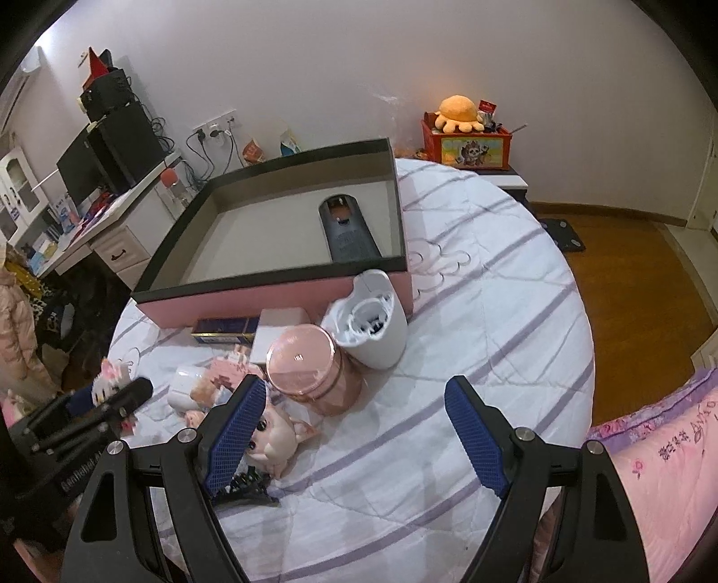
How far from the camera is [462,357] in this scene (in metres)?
0.182

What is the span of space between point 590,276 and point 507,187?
0.656 meters

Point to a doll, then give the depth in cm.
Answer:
(269,440), 14.7 cm

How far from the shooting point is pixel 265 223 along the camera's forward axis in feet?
1.100

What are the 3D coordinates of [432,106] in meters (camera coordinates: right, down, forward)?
(0.322, -0.826, 0.886)

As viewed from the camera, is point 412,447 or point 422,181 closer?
point 412,447

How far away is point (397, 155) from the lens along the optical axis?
3.260 ft

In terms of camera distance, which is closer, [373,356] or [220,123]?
[373,356]

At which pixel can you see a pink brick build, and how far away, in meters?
[225, 363], 0.194 meters

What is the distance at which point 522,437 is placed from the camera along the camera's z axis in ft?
0.224

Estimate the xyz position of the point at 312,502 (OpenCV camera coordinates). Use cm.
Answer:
(-2.6, 12.3, 14.2)

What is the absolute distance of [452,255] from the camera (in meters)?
0.240

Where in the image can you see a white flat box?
[278, 332]

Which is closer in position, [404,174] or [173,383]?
[173,383]

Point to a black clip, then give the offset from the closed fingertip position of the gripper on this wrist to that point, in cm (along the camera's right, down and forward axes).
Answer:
(245, 489), offset (-7.4, 8.6, 1.7)

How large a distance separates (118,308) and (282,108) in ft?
5.693

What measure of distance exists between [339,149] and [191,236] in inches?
9.18

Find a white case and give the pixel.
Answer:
[186, 390]

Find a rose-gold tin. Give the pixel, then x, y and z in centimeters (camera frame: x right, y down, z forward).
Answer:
[310,368], at (-2.4, 3.3, 14.9)

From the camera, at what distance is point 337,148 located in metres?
0.324

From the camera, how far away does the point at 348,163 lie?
33.7 cm

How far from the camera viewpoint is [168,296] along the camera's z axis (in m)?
0.219

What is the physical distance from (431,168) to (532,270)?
215 millimetres
